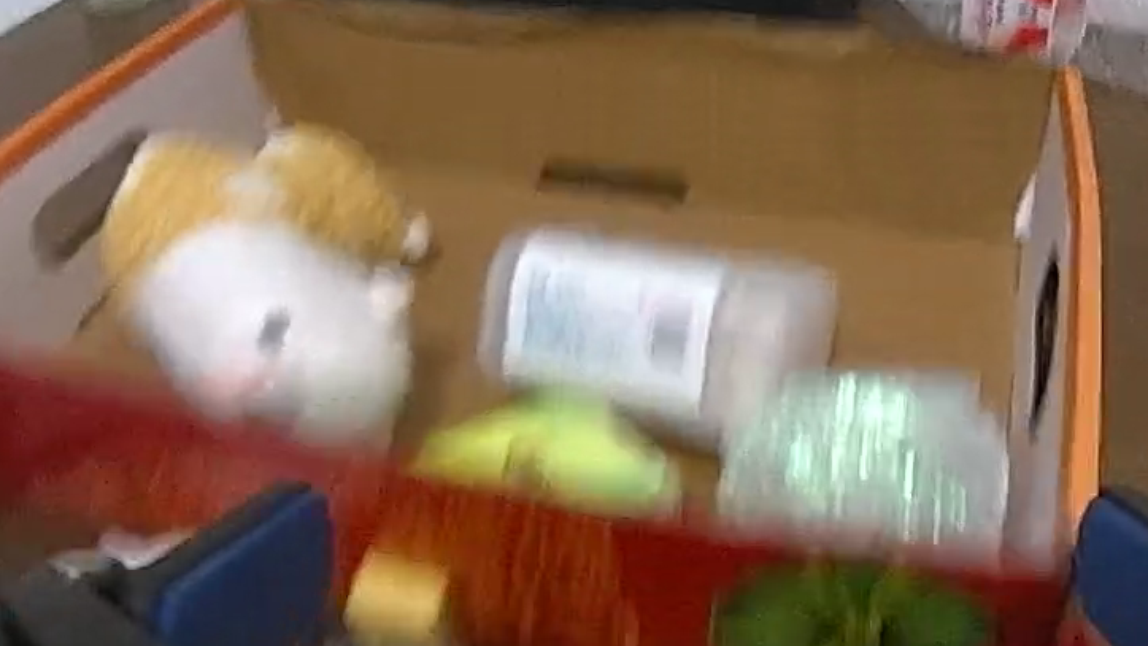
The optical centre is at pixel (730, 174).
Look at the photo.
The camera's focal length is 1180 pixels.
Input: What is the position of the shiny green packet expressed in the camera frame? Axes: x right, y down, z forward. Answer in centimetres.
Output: (3.3, 5.0, 25.5)
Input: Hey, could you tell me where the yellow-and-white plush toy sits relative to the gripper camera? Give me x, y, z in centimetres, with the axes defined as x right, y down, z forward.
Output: (-12.1, 2.2, 30.0)
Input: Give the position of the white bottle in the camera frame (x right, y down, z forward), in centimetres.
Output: (-1.9, 2.5, 30.7)
